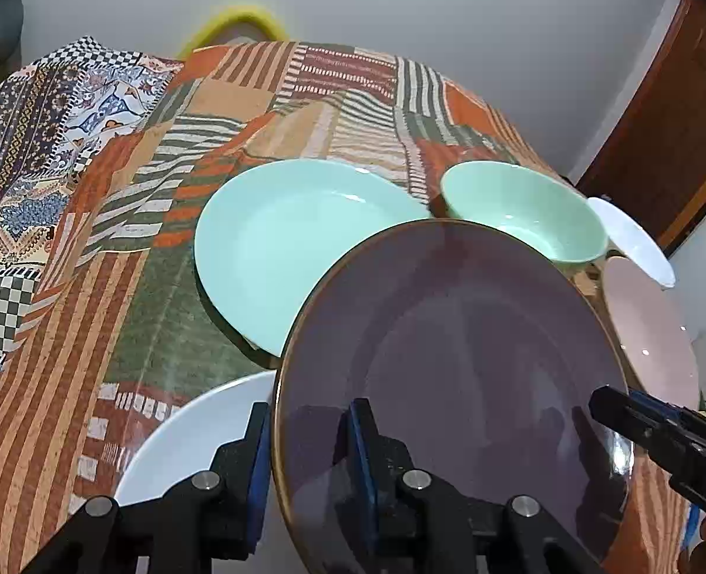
how far away is the surface at (497, 70) from the camera in this shot
a: 90 cm b: 139 cm
Answer: b
need distance the surface at (137, 136) to the surface at (591, 141)
a: 244 cm b: 881 cm c: 464 cm
Answer: a
Can you tell how far the surface at (406, 210) is from the camera?
a: 44 cm b: 28 cm
Answer: b
Calculate the distance from the surface at (406, 210) to the surface at (497, 70).
a: 1377 cm b: 329 cm c: 161 cm d: 674 cm
Answer: c
If you measured from the camera, would the surface at (591, 141) or the surface at (137, 136) be closer?
a: the surface at (137, 136) b: the surface at (591, 141)
Answer: a
Can you tell how far the surface at (221, 352) is from the camera?
a: 18 cm b: 12 cm c: 26 cm d: 9 cm
Answer: a
I wonder if the surface at (116, 332) is further away from the camera than the surface at (393, 282).
a: Yes b: No
Answer: a
